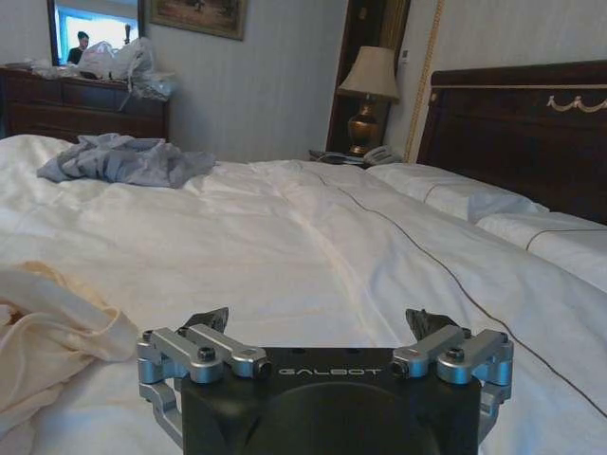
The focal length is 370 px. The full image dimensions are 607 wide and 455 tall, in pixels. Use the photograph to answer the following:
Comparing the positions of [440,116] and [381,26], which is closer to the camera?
[440,116]

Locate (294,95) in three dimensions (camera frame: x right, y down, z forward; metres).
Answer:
(-0.046, -1.341, 3.701)

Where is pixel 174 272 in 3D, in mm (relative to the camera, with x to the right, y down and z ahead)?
(-223, 77, 662)

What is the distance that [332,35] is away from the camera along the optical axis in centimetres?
359.9

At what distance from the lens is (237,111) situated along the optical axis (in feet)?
11.854

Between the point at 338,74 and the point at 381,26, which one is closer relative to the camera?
the point at 381,26

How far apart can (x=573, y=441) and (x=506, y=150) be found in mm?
1554

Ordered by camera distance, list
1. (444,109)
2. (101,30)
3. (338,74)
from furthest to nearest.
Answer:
(338,74) > (101,30) > (444,109)

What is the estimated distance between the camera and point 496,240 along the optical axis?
2.855ft

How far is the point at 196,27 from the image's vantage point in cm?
326.5

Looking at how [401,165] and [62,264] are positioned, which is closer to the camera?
[62,264]

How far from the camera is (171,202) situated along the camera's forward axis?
102.0 centimetres

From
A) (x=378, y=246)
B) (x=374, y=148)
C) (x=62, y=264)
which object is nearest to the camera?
(x=62, y=264)

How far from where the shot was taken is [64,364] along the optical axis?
0.393m

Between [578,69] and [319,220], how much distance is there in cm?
118.1

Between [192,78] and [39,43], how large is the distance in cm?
119.8

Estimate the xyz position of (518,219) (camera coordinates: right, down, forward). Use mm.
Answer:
(671, -31, 1130)

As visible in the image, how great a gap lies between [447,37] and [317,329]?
219.1 centimetres

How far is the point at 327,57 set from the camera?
365.8cm

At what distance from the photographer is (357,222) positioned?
2.954 ft

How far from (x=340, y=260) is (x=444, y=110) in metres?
1.675

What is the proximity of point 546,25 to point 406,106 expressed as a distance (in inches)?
40.56

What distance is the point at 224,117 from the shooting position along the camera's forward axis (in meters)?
3.598
